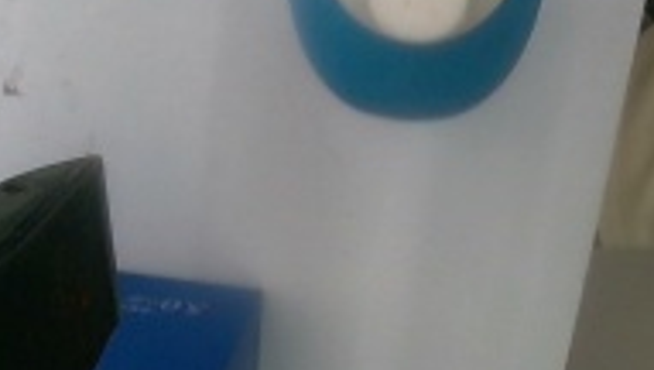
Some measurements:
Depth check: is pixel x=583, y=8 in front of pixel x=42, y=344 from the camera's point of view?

Nope.

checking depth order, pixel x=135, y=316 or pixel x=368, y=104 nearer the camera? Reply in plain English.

Pixel x=368, y=104 is nearer.

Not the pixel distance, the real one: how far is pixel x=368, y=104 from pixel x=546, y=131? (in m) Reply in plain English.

Looks like 0.174 meters.

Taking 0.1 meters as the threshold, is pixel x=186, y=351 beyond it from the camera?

Yep.

